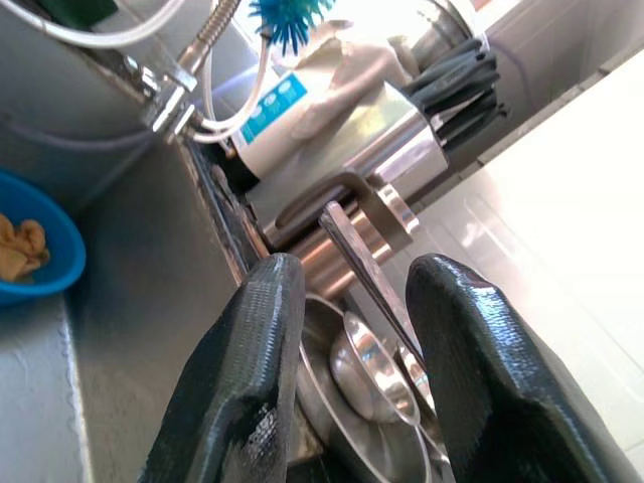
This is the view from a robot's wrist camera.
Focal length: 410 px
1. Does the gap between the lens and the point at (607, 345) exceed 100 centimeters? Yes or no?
no
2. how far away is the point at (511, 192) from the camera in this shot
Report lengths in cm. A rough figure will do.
The point at (511, 192) sits about 71 centimeters away.
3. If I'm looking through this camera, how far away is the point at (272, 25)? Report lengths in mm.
About 347 millimeters.
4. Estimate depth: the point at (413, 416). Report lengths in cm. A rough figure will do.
I'd estimate 40 centimeters.
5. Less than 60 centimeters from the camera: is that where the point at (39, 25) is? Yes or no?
yes
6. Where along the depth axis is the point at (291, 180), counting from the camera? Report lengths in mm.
The depth is 489 millimeters.
